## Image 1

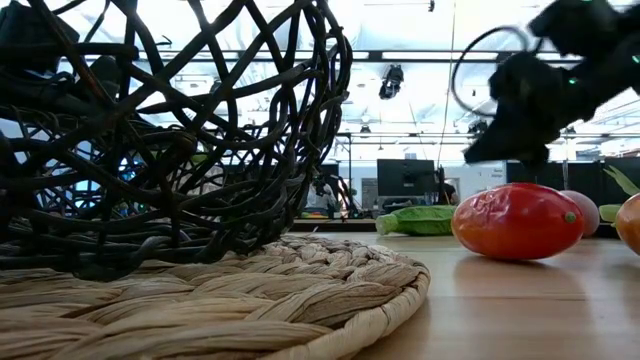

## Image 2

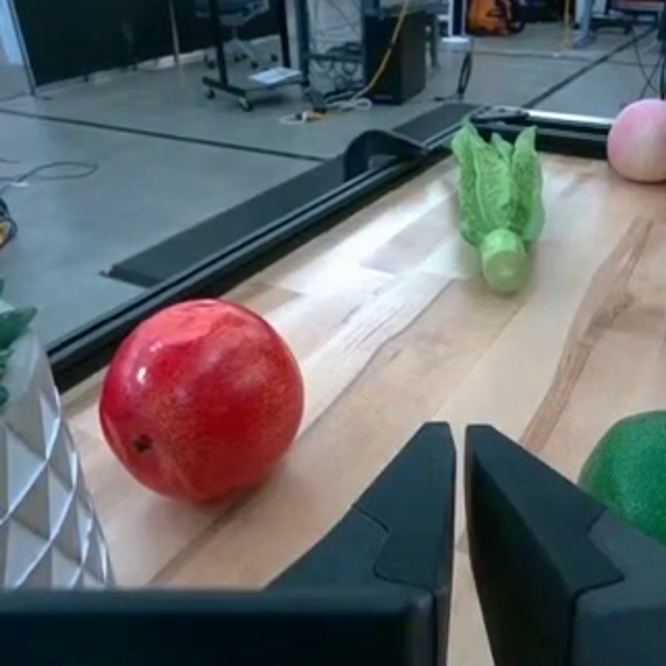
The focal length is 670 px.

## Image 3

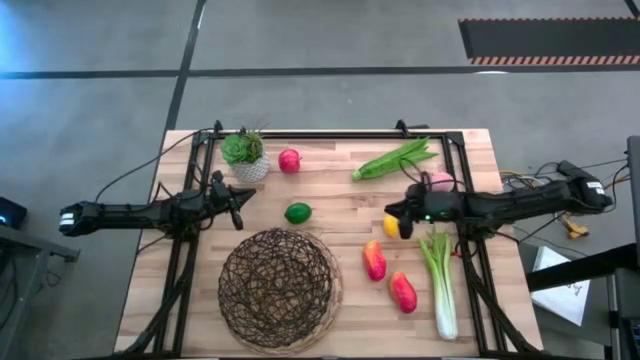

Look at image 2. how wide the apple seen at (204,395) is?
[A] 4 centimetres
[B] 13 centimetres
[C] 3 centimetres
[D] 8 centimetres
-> D
